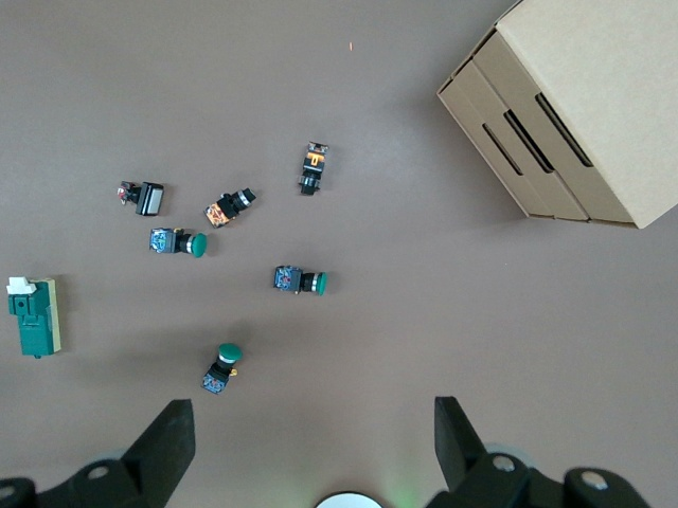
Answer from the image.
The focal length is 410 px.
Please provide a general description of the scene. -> Several small components, mostly black with blue, orange or teal parts, lie scattered on a plain grey surface. A larger teal object lies at the left, and a beige cabinet-like box with dark slots is at the upper right. Dark gripper parts are visible along the bottom edge.
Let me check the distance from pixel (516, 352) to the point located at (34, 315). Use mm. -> Roughly 770 mm.
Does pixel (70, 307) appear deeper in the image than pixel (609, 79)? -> Yes.
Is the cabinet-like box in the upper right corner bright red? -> No, it is beige.
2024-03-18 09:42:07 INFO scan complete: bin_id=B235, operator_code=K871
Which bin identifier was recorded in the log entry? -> The recorded bin identifier was B235.
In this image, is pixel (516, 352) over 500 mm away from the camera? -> Yes.
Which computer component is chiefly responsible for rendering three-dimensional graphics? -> The graphics processing unit (GPU).
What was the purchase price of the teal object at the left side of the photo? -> The price of the teal object cannot be determined from the photo.
